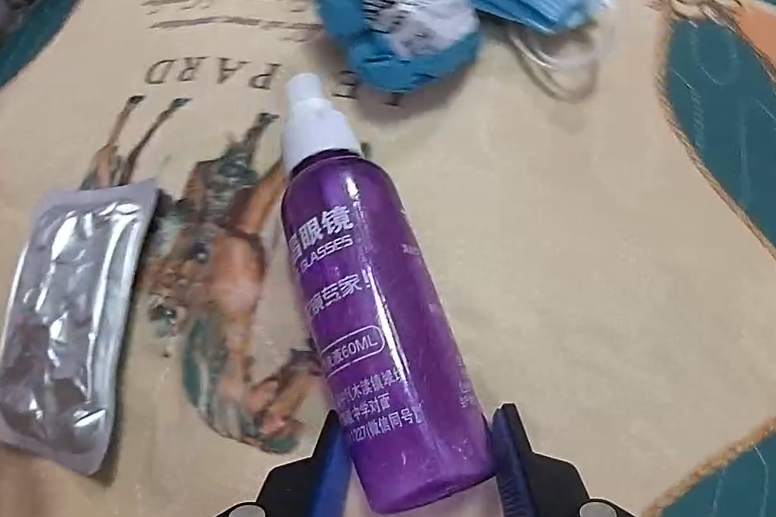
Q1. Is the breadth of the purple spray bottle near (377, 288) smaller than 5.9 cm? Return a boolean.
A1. True

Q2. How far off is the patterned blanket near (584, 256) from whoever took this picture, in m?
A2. The depth is 0.138 m.

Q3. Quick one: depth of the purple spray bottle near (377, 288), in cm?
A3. I'd say 10.4 cm.

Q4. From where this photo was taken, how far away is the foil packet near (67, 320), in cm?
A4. Maybe 12.5 cm.

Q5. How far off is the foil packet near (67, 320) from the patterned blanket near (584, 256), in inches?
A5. Around 6.3 in, point to point.

